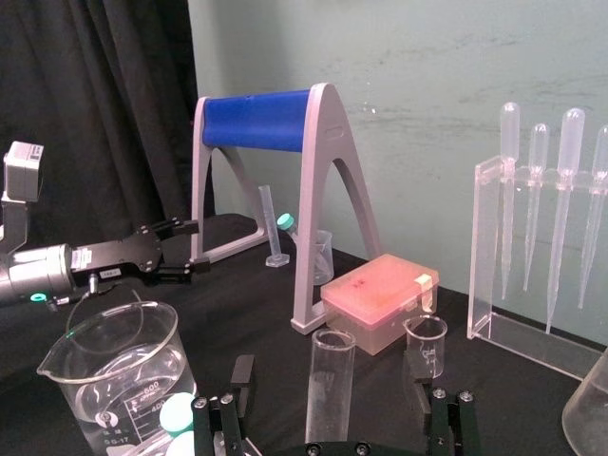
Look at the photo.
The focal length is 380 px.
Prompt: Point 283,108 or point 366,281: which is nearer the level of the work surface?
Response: Point 366,281

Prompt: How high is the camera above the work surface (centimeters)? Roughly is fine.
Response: 29 centimeters

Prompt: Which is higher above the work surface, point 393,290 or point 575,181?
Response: Point 575,181

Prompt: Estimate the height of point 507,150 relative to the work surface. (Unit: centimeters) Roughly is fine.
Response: 20 centimeters

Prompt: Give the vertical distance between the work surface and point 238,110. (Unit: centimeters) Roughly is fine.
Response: 25 centimeters

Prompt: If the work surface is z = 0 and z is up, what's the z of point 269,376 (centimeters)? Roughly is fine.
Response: 0 centimeters

